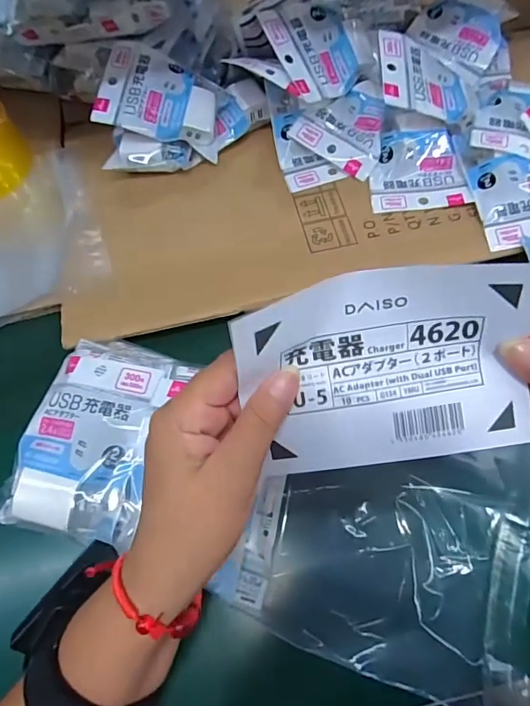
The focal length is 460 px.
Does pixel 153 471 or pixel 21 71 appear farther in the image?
pixel 21 71

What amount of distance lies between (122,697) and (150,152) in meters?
0.455

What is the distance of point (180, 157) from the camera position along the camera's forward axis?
0.485m

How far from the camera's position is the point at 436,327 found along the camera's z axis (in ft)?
0.748

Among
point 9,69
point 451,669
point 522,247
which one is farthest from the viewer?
point 9,69

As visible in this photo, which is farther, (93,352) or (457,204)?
(457,204)

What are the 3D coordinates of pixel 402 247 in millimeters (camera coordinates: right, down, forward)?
(129, -99, 430)

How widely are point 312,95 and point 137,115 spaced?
176 mm

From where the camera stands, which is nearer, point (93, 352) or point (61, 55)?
point (93, 352)

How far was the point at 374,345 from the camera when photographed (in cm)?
23.2

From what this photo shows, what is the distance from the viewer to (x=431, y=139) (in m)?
0.462

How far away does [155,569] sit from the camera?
8.25 inches

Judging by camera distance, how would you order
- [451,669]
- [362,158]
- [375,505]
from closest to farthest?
1. [451,669]
2. [375,505]
3. [362,158]

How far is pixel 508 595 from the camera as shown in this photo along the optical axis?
325 mm

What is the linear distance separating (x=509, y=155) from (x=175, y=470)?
1.398 feet

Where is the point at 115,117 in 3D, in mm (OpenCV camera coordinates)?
(-149, -235, 458)

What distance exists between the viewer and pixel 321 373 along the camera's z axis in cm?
23.6

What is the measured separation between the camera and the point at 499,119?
0.448 metres

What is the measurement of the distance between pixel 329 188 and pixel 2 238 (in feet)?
1.255

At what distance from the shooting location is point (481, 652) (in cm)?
30.8

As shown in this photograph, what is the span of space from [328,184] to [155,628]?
0.417m

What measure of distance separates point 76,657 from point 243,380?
15.5 centimetres

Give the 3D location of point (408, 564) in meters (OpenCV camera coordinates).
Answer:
(0.105, 0.155, 0.336)
